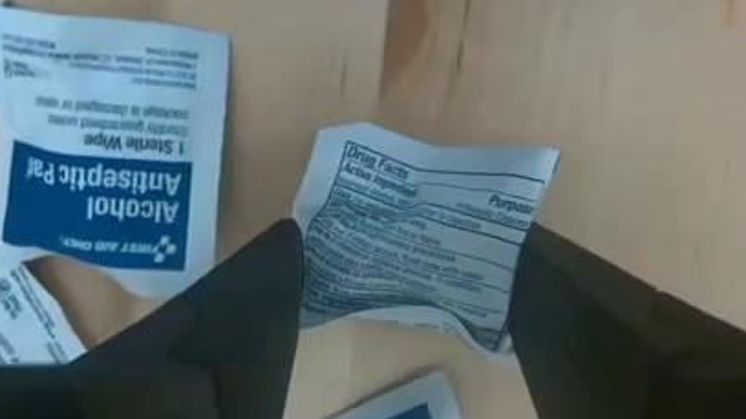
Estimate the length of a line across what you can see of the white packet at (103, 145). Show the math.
True size ≈ 4.5 cm
Endpoints: (94, 266), (113, 21)
Size in the image = √((113 - 94)² + (266 - 21)²) = 246 px
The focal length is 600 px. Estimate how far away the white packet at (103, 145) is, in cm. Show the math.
Depth = focal length · true size / size in the image = 600 · 4.5 / 246 = 11.0 cm
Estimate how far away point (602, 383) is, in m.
0.072
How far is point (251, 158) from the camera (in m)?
0.115
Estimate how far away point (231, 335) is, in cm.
6.3
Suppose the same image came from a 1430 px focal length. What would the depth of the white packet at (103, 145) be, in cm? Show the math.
Depth = focal length · true size / size in the image = 1430 · 4.5 / 246 = 26.2 cm
